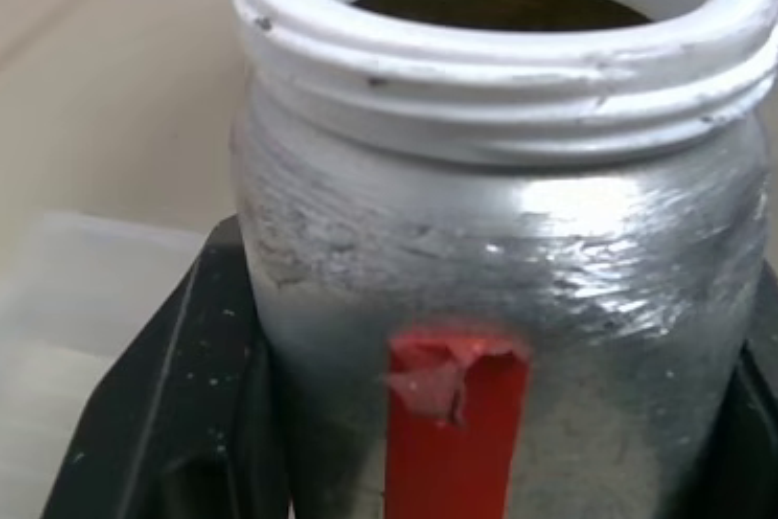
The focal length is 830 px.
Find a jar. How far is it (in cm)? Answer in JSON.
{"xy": [548, 193], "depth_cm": 5.5}
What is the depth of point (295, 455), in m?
0.07
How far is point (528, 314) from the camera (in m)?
0.06
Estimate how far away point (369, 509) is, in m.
0.07
